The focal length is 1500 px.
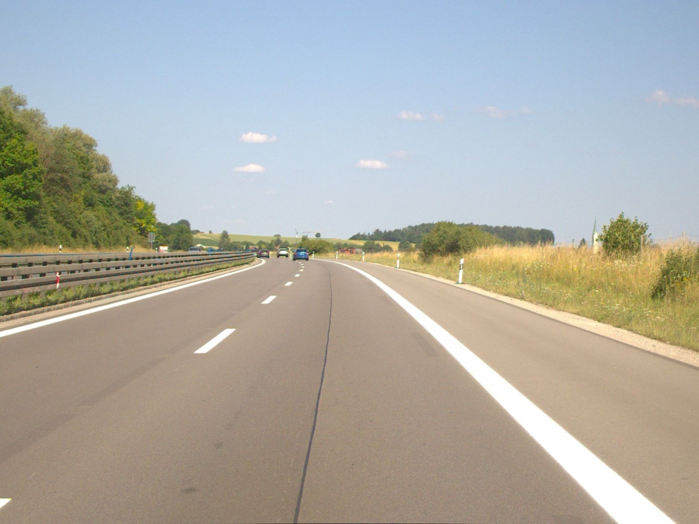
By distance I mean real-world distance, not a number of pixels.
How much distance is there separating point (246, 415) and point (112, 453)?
2.64m

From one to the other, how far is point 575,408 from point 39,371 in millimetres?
6668

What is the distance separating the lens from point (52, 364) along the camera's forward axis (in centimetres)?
1857

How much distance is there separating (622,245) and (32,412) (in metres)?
39.7

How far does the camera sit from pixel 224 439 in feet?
38.2

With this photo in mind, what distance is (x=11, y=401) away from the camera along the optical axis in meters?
14.3

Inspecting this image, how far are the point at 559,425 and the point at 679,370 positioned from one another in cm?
620

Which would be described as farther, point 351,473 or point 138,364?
point 138,364

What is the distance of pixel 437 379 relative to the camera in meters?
16.9

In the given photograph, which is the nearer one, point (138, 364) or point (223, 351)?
point (138, 364)

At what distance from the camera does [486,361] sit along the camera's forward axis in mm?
19528

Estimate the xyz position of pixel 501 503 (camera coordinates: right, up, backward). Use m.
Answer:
(0.90, -1.42, -8.88)

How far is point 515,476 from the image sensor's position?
32.7ft

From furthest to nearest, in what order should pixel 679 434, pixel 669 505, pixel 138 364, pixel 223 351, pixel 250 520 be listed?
pixel 223 351 > pixel 138 364 > pixel 679 434 > pixel 669 505 > pixel 250 520

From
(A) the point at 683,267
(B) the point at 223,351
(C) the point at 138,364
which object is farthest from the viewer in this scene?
(A) the point at 683,267

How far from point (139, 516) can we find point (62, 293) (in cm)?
2763

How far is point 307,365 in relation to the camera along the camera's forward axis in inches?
738

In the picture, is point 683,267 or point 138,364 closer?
point 138,364

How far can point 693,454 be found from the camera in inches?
437

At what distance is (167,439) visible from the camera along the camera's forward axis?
11.6 m

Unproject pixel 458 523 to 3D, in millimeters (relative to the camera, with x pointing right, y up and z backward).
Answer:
(589, -1410, -8127)

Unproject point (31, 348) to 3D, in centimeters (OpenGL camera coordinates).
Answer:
(-453, -123, -2132)

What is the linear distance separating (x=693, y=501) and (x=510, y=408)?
5.09m
